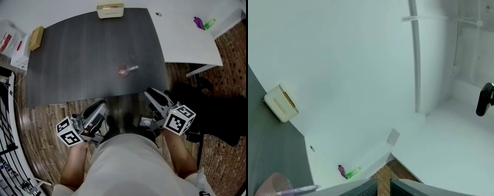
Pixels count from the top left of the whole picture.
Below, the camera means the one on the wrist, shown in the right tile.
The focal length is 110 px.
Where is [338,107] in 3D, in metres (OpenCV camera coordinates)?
(-0.244, 0.064, 0.831)

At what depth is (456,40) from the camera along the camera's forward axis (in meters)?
1.33

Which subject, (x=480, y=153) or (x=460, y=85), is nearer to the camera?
(x=480, y=153)

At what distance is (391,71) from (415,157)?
3.228 feet

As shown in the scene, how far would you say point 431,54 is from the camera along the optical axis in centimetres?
115.1

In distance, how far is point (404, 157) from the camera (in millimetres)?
1140

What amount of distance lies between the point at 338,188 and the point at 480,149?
1689mm

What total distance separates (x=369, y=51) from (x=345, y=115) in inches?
20.46

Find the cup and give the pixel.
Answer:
(270,191)

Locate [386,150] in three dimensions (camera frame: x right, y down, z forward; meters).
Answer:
(0.181, 0.623, 1.211)

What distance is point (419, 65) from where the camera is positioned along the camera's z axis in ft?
3.66

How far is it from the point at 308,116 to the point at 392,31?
0.89m

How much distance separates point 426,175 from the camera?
896 mm

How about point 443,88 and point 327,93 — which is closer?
point 327,93

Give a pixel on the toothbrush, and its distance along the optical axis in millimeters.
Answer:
(297,191), 175 millimeters

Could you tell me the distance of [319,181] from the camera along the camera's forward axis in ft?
1.53

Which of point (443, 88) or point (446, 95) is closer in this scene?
point (443, 88)

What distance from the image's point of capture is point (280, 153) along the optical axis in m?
0.36

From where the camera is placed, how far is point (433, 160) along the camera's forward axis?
1005 mm
